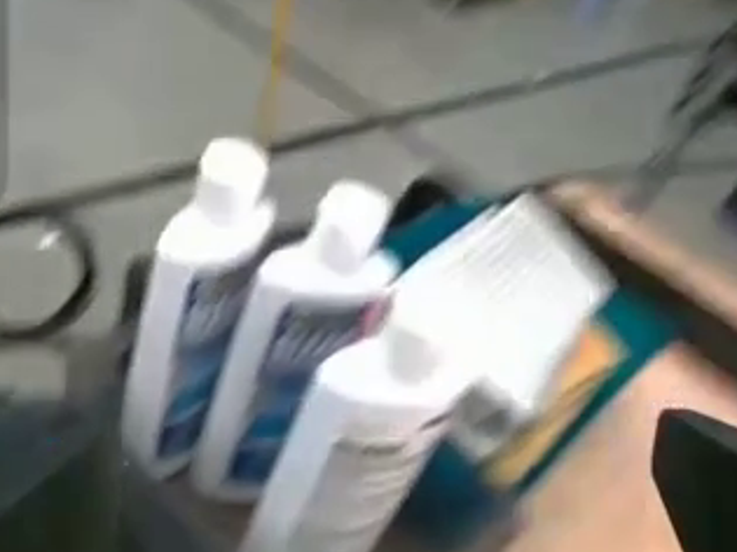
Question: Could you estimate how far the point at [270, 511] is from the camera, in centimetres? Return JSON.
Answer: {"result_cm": 32.6}

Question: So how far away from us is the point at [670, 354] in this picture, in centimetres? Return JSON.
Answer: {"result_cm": 66.7}

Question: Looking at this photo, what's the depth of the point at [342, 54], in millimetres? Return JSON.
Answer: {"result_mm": 3332}

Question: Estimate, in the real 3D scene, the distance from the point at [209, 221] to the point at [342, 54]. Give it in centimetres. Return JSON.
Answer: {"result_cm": 315.9}

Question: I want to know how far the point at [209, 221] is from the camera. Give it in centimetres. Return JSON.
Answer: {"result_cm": 31.5}

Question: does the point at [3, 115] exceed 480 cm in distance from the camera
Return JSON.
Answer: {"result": false}

